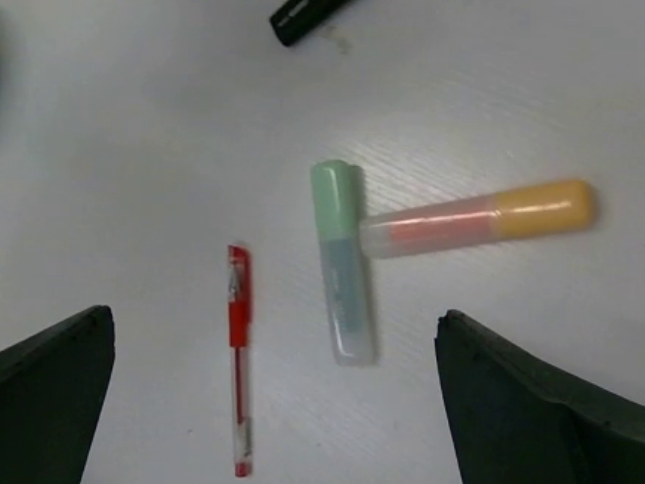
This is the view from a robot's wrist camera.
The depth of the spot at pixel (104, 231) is 43.4cm.
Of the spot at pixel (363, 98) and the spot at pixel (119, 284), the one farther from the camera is the spot at pixel (119, 284).
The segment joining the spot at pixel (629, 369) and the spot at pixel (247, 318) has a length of 21.6cm.
